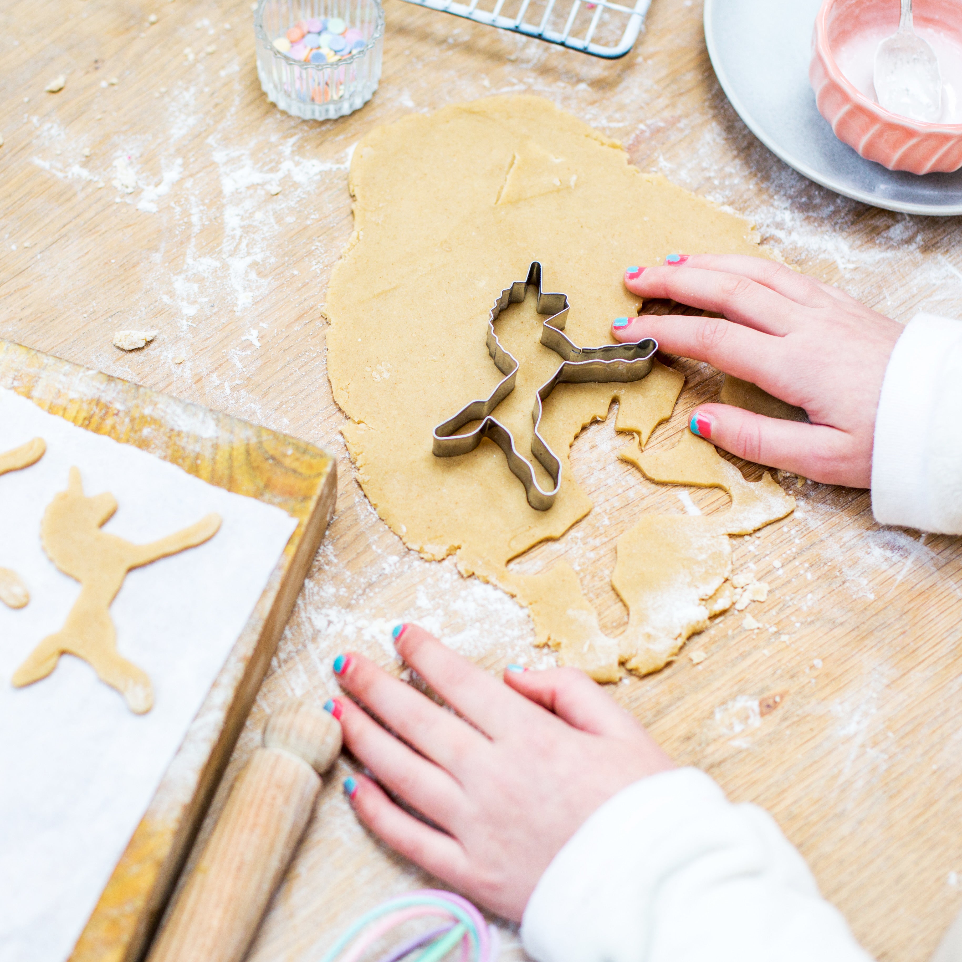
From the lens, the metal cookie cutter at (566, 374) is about 54.0 cm away.
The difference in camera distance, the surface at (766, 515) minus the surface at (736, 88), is -8.0 cm.
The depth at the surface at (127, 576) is 47.1 cm.
